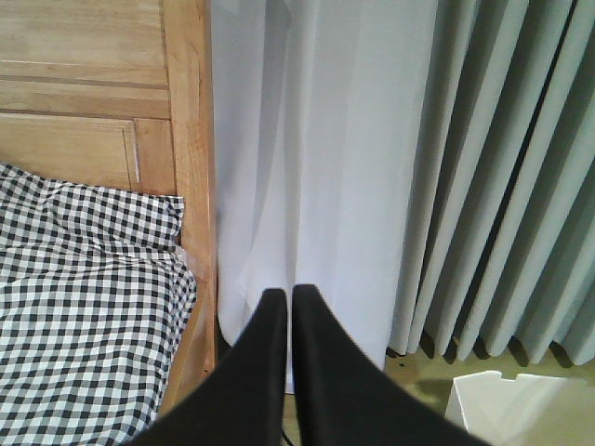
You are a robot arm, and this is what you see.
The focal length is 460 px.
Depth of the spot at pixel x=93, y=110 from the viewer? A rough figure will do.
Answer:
About 793 mm.
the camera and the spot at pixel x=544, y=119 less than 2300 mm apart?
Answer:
Yes.
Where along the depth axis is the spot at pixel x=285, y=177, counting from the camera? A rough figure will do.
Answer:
About 931 mm.
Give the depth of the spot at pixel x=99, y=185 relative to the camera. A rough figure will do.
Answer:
About 864 mm.
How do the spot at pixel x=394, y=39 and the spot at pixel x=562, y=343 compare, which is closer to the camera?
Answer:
The spot at pixel x=394, y=39.
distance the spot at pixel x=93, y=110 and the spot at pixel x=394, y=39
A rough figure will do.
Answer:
About 542 mm.
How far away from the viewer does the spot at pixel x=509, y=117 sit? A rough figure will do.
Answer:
About 992 mm.
